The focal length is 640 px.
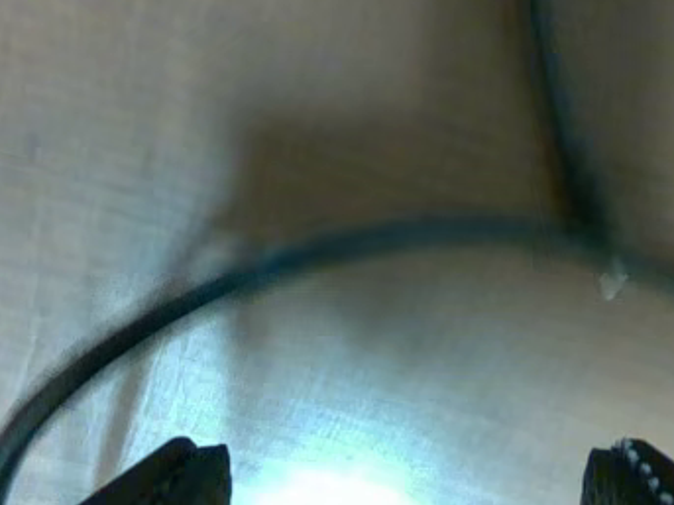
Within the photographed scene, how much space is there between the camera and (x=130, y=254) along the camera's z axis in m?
0.13

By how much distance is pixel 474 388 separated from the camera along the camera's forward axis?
0.14m

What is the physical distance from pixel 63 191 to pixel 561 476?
0.12m

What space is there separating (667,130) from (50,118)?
12.4cm

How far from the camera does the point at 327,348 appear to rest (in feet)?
0.44

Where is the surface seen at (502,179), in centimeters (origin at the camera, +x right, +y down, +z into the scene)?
(3.4, -1.5, 12.9)

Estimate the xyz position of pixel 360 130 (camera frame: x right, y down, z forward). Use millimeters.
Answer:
(5, -24, 128)

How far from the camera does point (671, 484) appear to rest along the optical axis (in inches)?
2.89

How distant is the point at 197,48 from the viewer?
0.13 meters

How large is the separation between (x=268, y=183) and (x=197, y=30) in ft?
0.11

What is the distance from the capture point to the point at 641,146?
0.13 meters

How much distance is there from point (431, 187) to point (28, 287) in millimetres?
83

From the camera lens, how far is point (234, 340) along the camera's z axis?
135 mm

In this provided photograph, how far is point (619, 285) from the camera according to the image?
0.13m

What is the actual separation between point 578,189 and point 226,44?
0.08 meters

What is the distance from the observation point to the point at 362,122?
12.8cm

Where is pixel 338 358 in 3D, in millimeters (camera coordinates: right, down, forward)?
(1, 22, 135)

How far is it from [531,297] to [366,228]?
38mm
